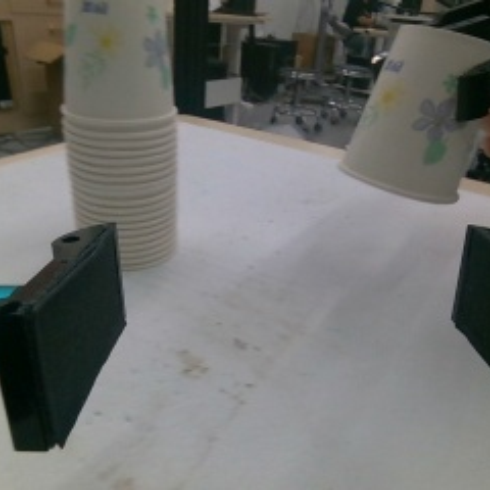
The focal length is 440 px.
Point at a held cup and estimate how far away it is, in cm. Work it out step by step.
Location: (419, 113)
Opposite edges: (396, 193), (450, 31)
Span in the image = sqrt((450 - 396)^2 + (193 - 31)^2) = 171 px
True span: about 8.1 cm
Distance from the camera = focal length * true span / span in the image = 440 * 8.1 / 171 = 20.8 cm
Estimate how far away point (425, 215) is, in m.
0.436
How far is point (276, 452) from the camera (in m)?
0.190
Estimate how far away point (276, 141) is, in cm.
67.8
